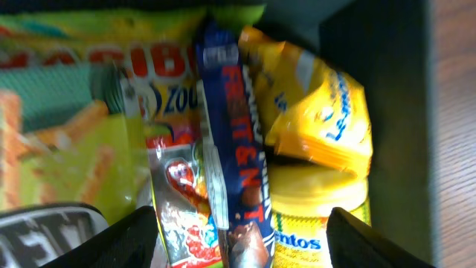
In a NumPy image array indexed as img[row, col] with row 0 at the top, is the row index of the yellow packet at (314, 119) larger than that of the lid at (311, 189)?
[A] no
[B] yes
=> A
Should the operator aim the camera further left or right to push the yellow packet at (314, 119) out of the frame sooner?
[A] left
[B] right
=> A
